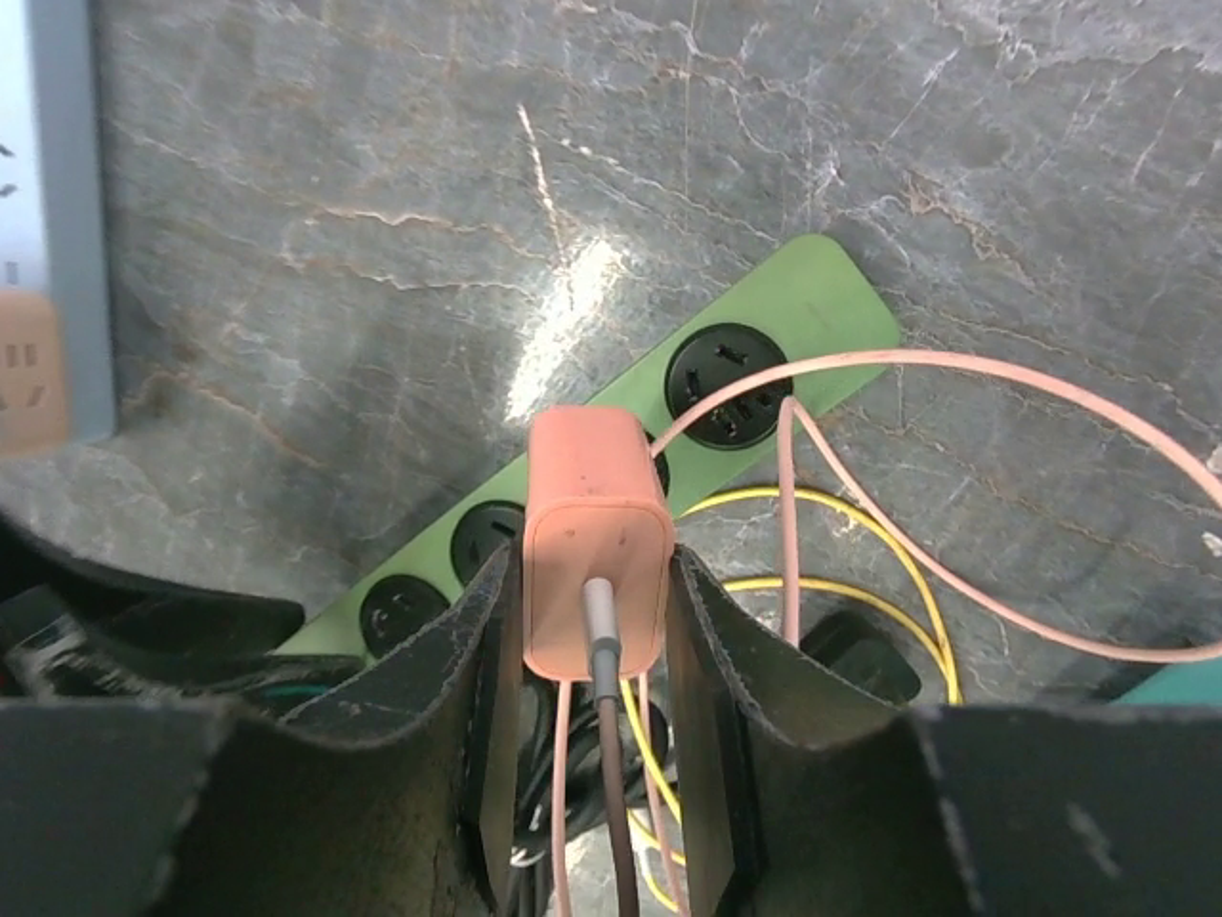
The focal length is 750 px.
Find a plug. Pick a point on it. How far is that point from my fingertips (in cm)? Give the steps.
Where the fingertips would meet: at (597, 564), depth ≈ 14.9 cm
Plug: at (31, 342), depth ≈ 25.4 cm
Ahead = object depth - fingertip depth = 25.4 - 14.9 = 10.5 cm
Right of the fingertips ≈ -19.6 cm
Down from the fingertips ≈ -6.1 cm
Total distance = √(ahead² + right² + down²) = √(10.5² + (-19.6)² + (-6.1)²) = 23.1 cm
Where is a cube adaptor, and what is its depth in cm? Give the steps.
Position in the image: (600, 524)
Edge pixels: (524, 542), (673, 542)
Apparent size = 673 - 524 = 149 px
Real size ≈ 2.7 cm
Distance from the camera = focal length × real size / apparent size = 750 × 2.7 / 149 = 13.6 cm
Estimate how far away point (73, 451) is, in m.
0.309
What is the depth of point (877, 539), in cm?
24.5
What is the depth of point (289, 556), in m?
0.295
